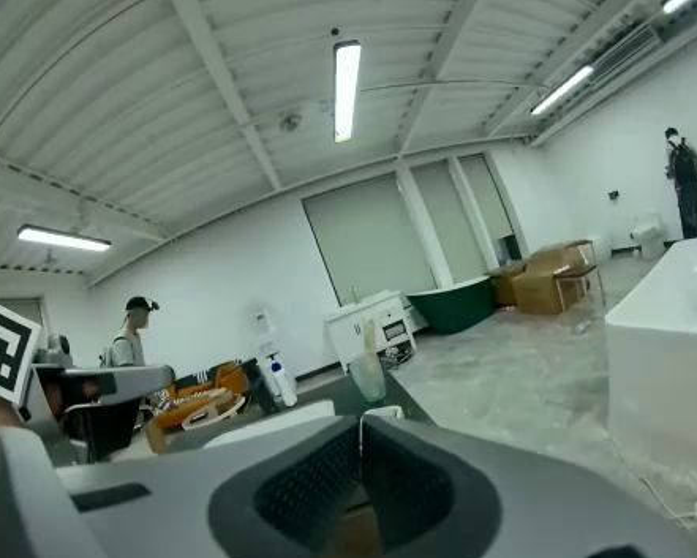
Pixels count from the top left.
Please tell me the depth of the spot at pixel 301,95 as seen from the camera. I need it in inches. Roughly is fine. 73 inches
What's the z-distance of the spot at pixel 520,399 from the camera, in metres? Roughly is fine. 1.15 metres
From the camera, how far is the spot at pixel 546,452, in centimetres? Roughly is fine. 71 centimetres
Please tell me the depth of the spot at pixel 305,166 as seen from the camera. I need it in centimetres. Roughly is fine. 307 centimetres
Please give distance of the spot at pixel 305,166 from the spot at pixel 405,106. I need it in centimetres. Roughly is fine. 146 centimetres
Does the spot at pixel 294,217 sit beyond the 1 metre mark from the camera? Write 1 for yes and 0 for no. 1
